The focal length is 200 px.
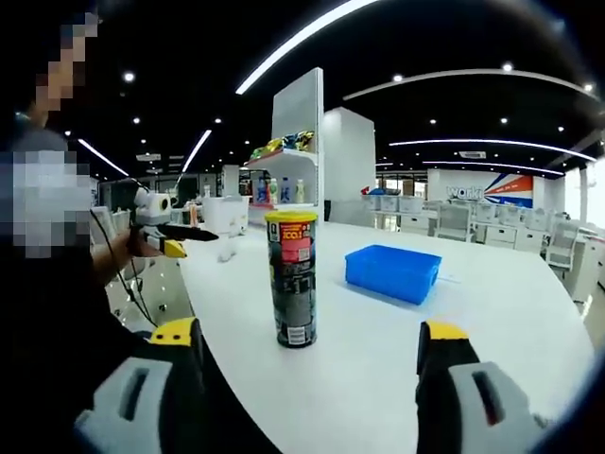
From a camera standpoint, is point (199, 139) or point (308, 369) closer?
point (308, 369)

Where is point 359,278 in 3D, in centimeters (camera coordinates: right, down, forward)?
(11.9, 12.9, 48.7)

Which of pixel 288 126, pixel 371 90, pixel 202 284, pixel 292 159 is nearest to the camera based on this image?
pixel 202 284

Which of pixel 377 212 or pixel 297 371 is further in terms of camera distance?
pixel 377 212

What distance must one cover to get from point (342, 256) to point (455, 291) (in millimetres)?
432

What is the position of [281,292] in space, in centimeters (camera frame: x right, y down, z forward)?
(-4.3, 8.8, 25.9)

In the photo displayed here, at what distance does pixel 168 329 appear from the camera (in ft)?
0.249

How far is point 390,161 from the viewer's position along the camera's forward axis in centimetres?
577.6

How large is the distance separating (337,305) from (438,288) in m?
0.286

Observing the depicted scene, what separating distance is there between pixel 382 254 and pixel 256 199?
4.016 feet

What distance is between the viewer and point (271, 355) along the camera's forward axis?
0.841 feet

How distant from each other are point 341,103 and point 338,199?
1.871 metres

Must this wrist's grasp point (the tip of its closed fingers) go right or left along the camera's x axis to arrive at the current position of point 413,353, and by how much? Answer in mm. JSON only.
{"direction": "right", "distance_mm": 146}

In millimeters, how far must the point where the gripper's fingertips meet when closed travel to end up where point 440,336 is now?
75

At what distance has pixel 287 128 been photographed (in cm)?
166.6

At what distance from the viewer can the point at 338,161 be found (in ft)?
10.182

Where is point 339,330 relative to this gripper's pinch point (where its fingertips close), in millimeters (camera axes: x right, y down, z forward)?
(37, 128, 193)

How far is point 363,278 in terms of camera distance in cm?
47.8

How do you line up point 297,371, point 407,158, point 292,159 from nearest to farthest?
point 297,371
point 292,159
point 407,158

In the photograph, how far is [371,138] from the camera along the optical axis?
3.669 metres

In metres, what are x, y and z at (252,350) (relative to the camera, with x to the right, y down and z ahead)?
(-0.095, 0.194, 0.263)

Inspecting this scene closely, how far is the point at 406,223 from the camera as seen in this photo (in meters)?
2.492

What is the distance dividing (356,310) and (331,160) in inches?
122.43

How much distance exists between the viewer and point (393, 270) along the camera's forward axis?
413mm

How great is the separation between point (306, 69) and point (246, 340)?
3.281 meters

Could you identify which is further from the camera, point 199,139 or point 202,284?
point 199,139

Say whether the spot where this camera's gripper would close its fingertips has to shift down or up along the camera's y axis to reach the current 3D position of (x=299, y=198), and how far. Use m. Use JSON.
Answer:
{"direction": "up", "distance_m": 0.280}
